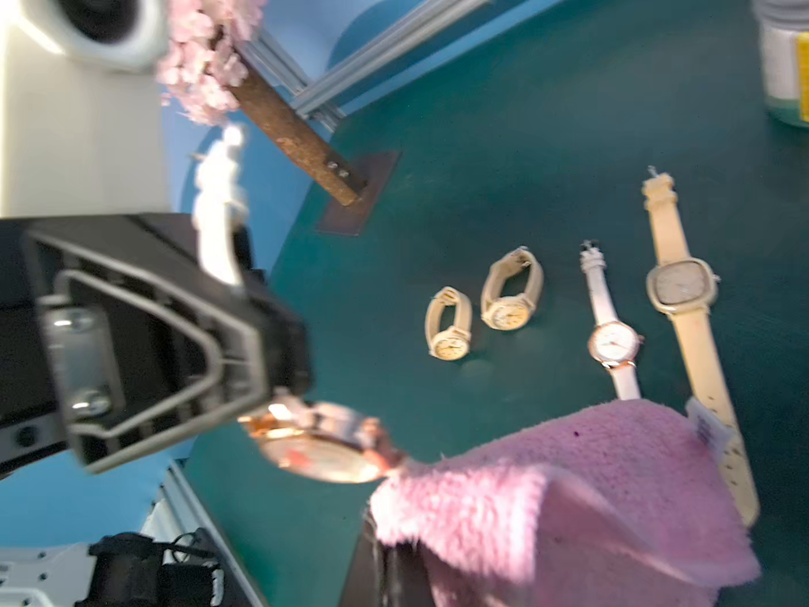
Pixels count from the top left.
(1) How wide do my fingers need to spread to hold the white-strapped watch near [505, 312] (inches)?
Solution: About 2.0 in
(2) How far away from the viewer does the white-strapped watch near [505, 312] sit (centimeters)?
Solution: About 32.3 cm
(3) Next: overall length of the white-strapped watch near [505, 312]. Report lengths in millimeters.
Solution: About 75 mm
